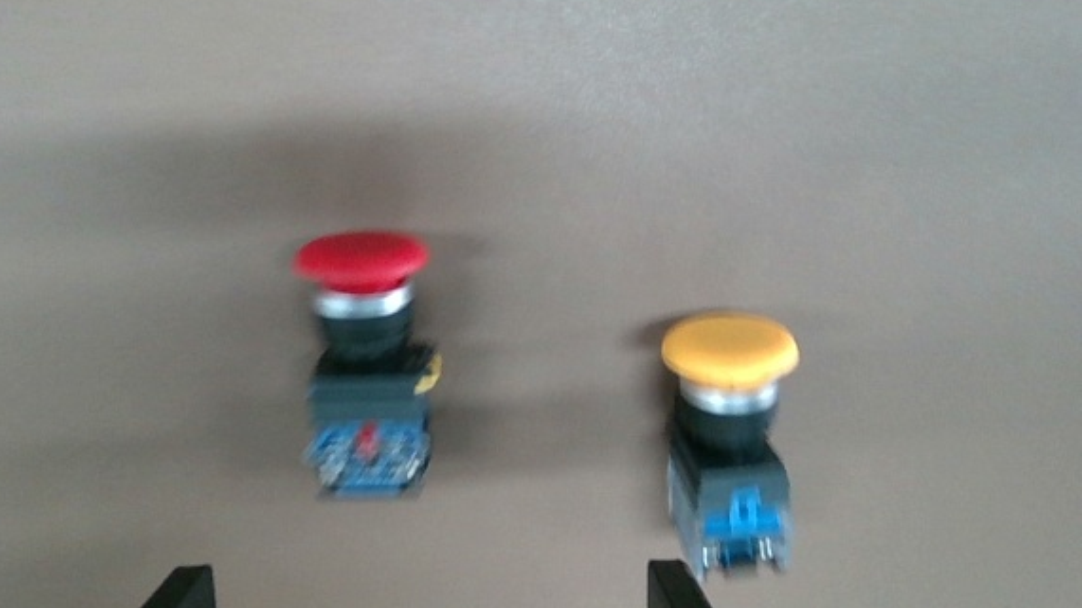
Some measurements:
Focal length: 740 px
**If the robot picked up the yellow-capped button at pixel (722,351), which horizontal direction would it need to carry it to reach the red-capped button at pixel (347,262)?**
left

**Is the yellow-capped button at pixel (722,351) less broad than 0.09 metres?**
yes

